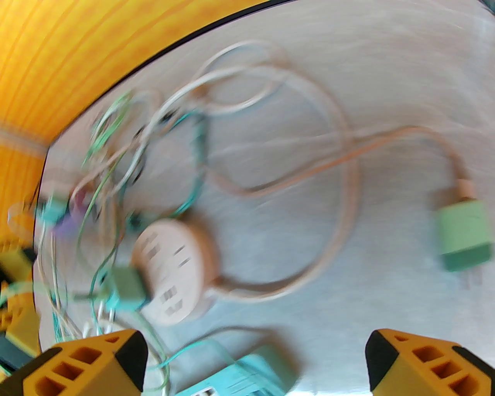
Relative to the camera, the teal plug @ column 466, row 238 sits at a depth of 12.4 centimeters.
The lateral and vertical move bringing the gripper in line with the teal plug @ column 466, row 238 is 14.2 centimeters to the right and 1.2 centimeters up.
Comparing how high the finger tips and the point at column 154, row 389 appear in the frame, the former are higher.
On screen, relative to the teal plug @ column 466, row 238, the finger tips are lower.
